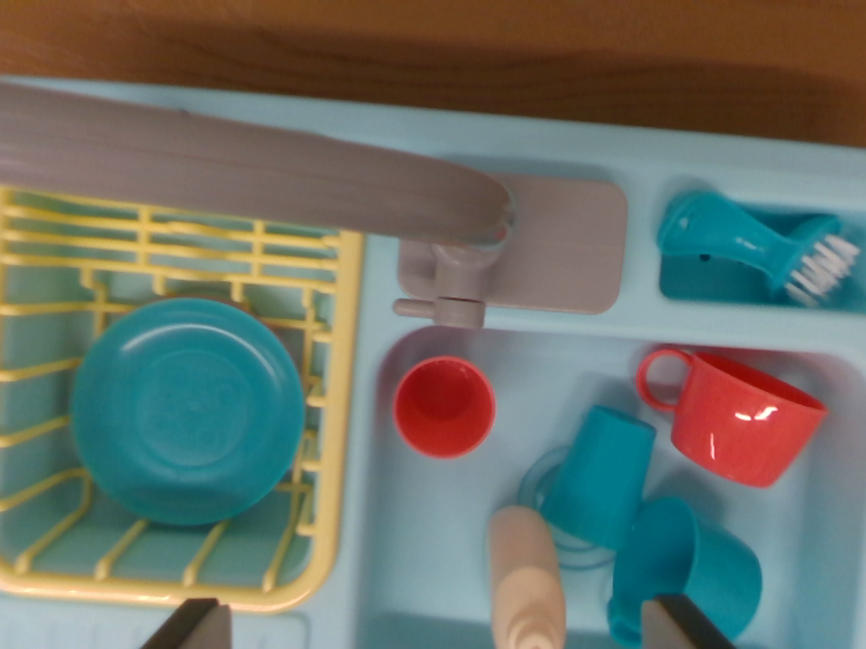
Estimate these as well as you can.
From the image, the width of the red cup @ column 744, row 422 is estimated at 5 cm.
